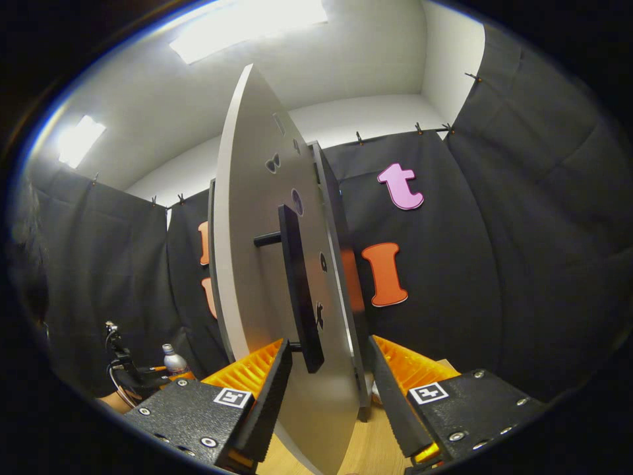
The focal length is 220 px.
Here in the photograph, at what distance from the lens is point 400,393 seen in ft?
0.221

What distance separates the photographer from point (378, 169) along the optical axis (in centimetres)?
95.6

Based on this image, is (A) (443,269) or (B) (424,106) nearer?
(A) (443,269)

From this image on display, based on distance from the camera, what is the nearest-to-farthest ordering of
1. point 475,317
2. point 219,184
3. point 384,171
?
point 219,184
point 475,317
point 384,171

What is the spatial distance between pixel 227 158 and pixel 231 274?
0.129 m

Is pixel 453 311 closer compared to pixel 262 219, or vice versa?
pixel 262 219

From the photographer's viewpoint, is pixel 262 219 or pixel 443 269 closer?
pixel 262 219

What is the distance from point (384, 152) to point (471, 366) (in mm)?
1288

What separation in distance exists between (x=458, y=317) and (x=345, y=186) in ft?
2.842

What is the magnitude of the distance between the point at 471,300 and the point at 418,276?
286 millimetres

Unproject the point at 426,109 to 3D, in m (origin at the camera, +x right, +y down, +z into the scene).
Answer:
(1.110, -1.519, 1.588)

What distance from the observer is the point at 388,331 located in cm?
79.7

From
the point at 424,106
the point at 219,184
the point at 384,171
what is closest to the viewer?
the point at 219,184

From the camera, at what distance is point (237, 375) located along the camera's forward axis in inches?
3.47

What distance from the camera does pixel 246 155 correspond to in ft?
0.707

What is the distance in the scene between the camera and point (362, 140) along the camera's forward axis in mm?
1024

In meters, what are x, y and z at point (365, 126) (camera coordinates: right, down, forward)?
(0.446, -1.174, 1.695)

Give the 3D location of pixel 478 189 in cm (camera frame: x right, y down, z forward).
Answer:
(74.8, -26.0, 75.2)

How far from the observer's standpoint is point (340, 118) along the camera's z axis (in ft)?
5.879

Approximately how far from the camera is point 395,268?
0.846m

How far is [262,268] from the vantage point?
0.192 m

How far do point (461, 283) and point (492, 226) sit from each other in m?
0.321

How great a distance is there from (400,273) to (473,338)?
50.9 cm
